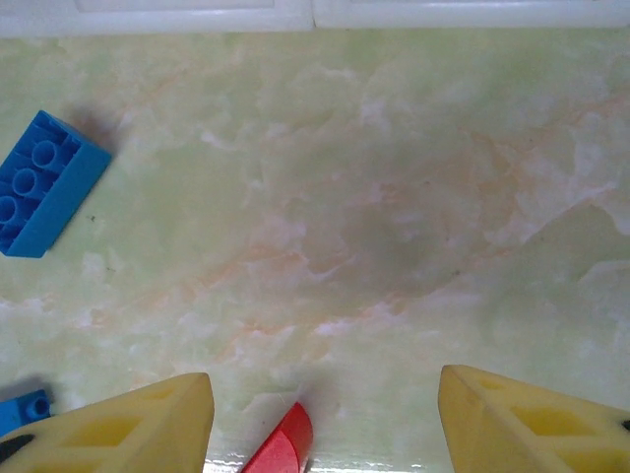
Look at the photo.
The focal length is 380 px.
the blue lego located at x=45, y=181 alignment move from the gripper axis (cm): left: 13.2; up: 2.0
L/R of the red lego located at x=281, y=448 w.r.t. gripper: left
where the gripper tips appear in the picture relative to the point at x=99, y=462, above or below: above
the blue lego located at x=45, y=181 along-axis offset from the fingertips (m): 0.106
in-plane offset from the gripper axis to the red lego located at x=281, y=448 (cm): left: 1.5; down: 5.6
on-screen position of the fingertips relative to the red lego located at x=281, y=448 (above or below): above
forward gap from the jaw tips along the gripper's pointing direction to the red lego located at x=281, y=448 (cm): 2.5
